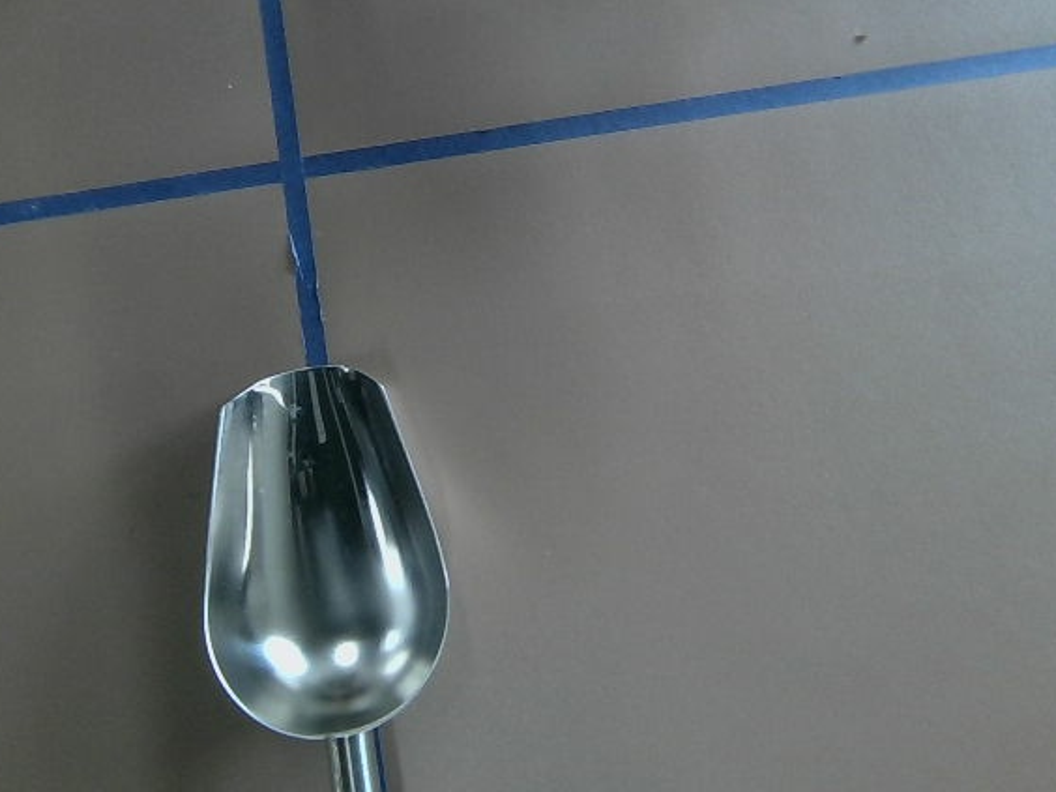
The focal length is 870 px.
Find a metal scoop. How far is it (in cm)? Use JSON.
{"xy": [324, 596], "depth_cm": 35.2}
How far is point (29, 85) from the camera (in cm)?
39.3
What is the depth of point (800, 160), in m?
0.382
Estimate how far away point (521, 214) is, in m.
0.385
